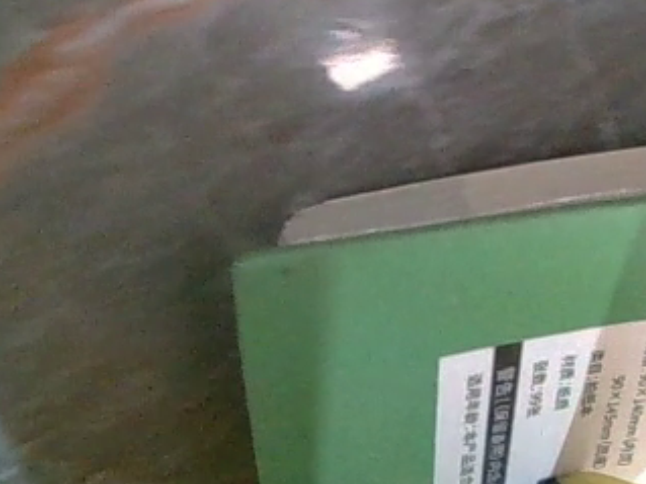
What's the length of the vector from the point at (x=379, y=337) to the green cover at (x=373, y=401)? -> 0.7 centimeters
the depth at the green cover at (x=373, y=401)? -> 7.3 centimeters
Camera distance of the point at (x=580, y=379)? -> 7.7 centimeters
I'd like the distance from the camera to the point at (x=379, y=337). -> 7.0 centimeters
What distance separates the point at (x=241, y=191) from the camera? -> 7.2 centimeters
